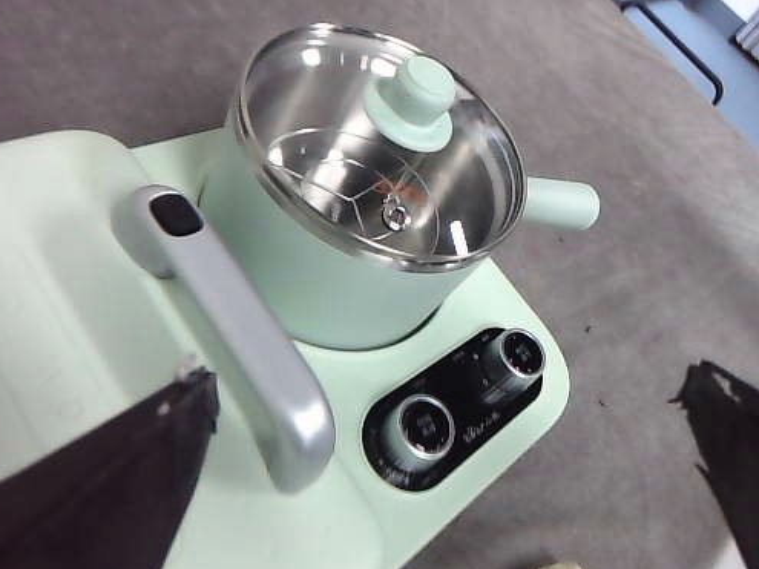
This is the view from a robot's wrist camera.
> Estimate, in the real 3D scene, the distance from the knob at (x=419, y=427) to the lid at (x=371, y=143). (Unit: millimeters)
Around 143 mm
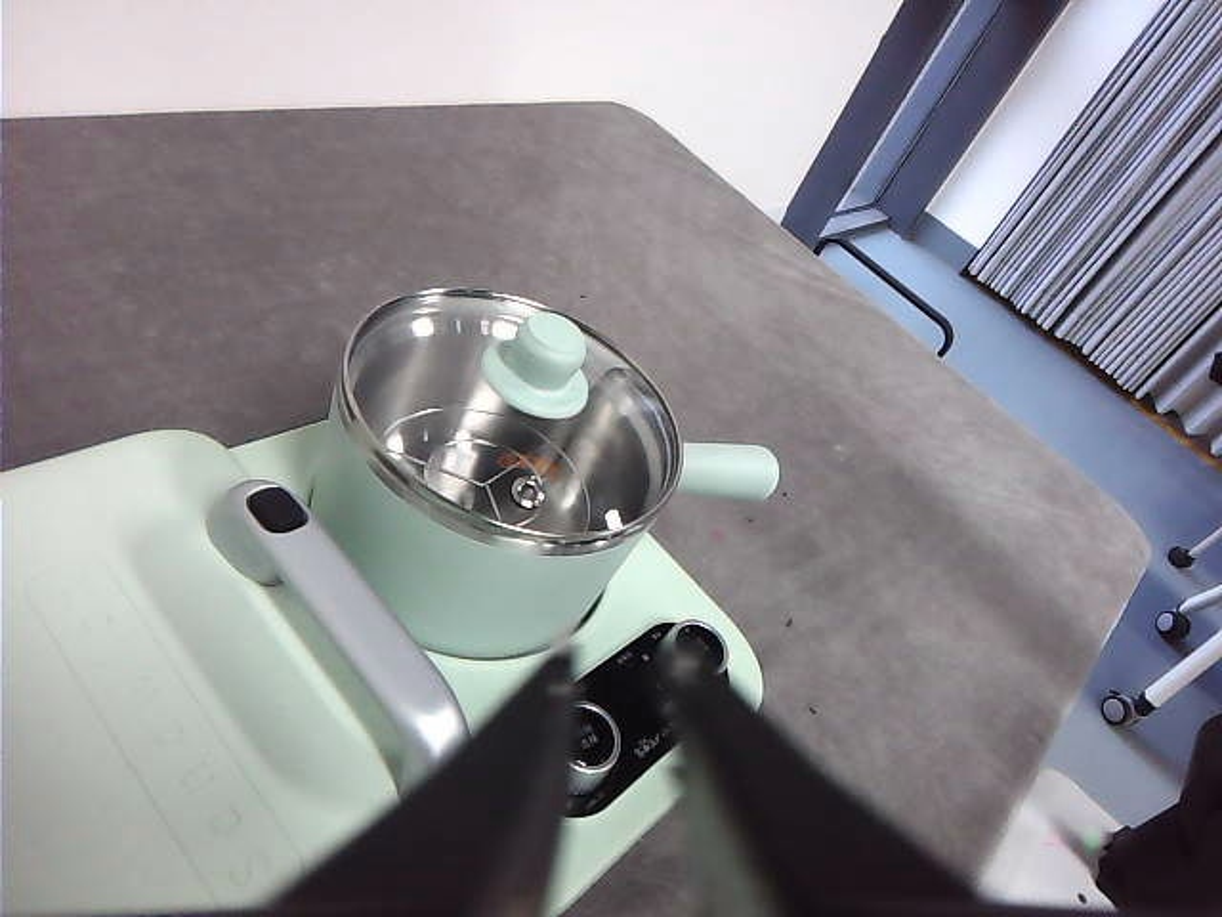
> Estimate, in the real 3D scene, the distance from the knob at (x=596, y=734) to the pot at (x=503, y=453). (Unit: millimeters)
Around 126 mm
